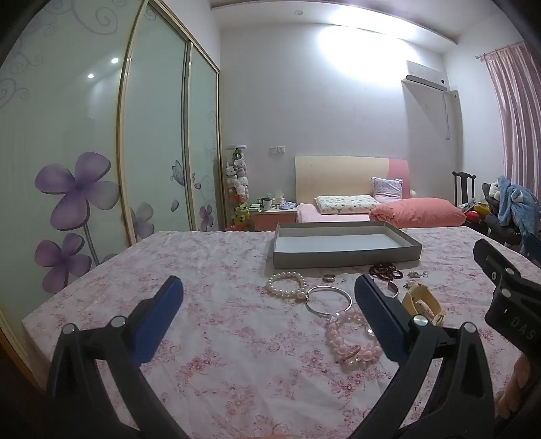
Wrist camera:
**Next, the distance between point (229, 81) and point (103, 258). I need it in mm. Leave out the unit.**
2446

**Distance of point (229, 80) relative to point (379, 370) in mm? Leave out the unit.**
2862

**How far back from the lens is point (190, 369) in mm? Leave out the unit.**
168

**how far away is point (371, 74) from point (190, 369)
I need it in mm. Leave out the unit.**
3104

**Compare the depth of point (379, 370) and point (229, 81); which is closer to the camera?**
point (379, 370)

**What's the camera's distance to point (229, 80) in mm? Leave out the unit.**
2169

